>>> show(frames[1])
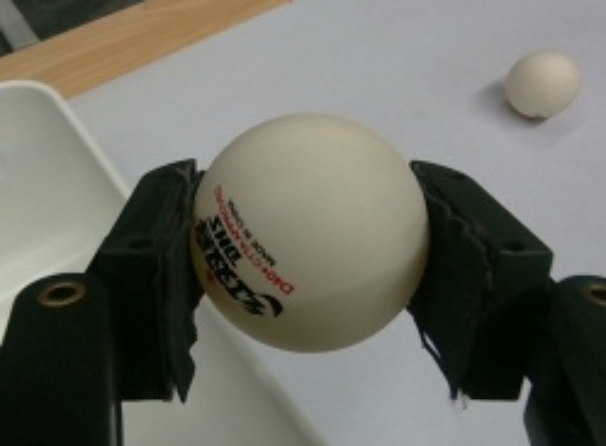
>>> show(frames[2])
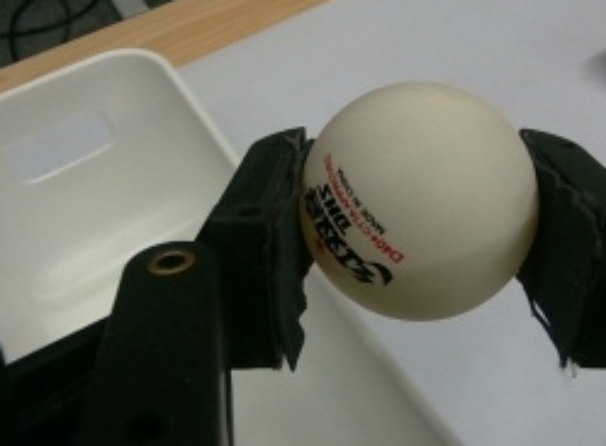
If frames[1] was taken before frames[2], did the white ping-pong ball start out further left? Yes.
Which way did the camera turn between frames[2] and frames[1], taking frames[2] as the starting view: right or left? Right.
